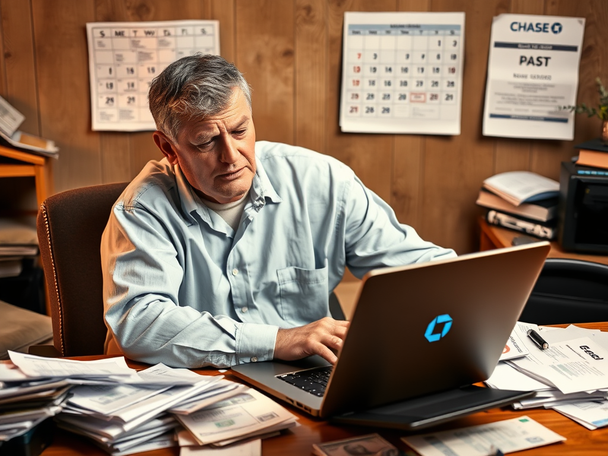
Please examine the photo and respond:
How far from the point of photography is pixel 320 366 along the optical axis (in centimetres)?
117

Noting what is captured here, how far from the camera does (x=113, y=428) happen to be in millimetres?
903

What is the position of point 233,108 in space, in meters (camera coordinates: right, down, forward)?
(-0.16, -0.26, 1.36)

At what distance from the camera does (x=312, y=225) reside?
158 centimetres

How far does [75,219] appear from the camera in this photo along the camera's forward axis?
1541 mm

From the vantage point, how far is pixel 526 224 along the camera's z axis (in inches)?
88.9

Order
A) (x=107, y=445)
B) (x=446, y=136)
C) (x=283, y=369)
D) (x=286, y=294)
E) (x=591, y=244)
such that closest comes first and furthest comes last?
1. (x=107, y=445)
2. (x=283, y=369)
3. (x=286, y=294)
4. (x=591, y=244)
5. (x=446, y=136)

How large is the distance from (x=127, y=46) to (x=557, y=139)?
1709 millimetres

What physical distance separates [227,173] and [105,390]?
23.1 inches

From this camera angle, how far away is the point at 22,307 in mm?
2350

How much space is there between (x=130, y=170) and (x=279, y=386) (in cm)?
163

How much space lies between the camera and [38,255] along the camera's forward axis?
2.38 m

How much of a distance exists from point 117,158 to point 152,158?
0.14m

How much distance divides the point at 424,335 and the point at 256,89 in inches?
68.1

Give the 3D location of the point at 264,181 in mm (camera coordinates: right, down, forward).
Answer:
(-97, -115, 1527)

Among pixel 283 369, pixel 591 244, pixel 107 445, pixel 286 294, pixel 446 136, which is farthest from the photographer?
pixel 446 136

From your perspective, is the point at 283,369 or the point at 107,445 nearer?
the point at 107,445

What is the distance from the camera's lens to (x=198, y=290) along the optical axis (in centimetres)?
147

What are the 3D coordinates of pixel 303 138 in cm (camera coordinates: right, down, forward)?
(0, -36, 248)

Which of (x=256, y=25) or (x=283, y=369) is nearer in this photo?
(x=283, y=369)

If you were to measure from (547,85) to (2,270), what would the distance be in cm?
216

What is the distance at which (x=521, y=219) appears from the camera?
2.29 metres

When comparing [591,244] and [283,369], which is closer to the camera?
[283,369]
